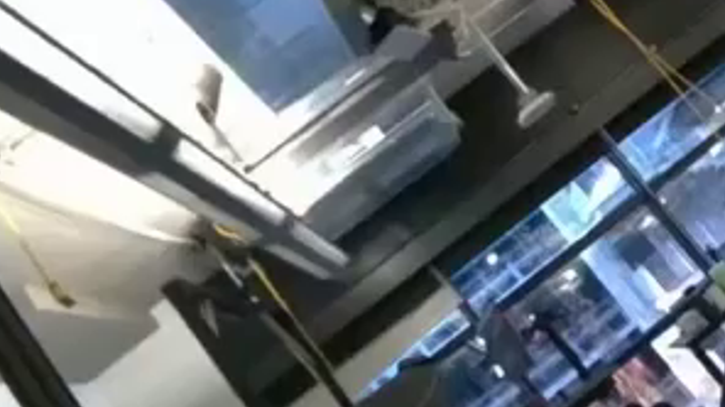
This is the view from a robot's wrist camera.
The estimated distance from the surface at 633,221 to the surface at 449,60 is 1.41 m.
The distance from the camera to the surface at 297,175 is 4.53 m.
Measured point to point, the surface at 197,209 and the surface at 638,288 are 2.43 m apart.
